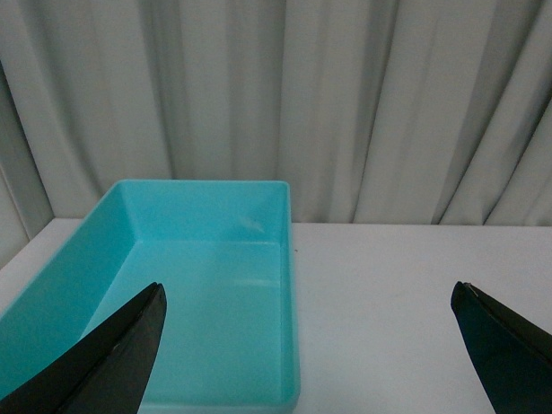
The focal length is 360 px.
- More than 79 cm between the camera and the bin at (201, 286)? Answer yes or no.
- no
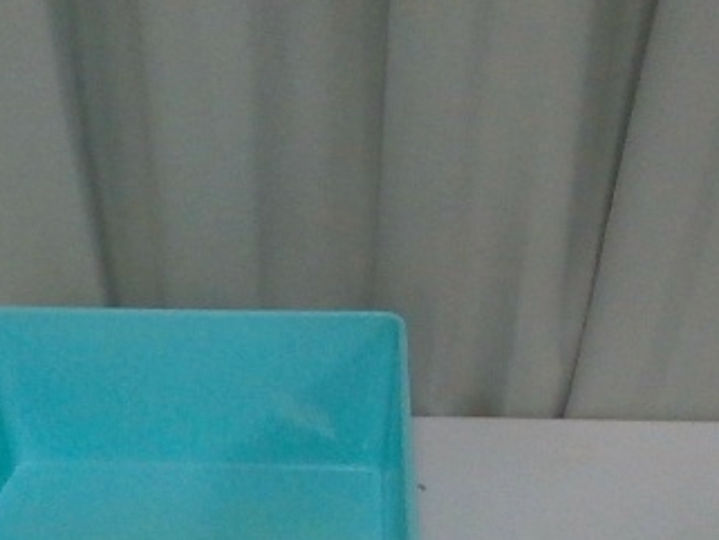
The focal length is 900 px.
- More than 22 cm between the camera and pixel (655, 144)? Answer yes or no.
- yes
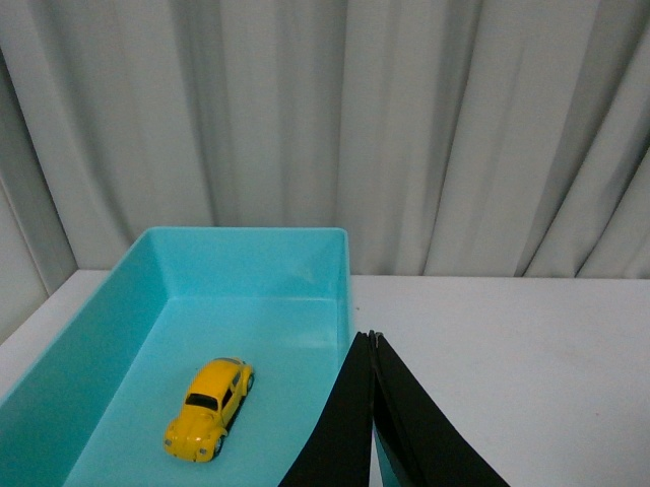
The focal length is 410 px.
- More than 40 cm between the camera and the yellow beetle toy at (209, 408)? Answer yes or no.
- no
